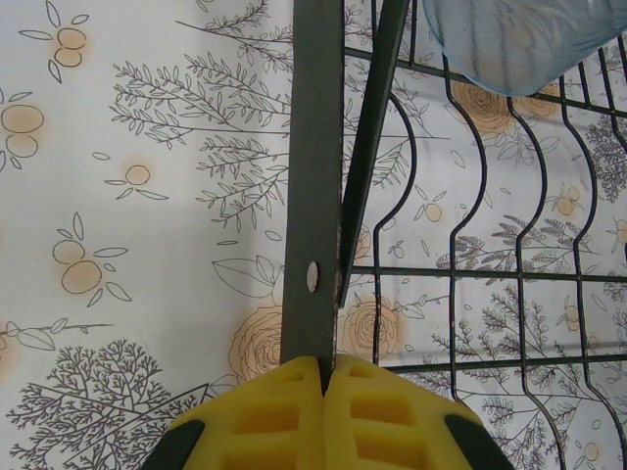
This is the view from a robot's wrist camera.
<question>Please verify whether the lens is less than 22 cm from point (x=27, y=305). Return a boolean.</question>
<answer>True</answer>
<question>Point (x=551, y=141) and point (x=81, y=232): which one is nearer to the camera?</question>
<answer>Point (x=81, y=232).</answer>
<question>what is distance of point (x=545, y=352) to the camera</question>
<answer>19.5 cm from the camera.</answer>
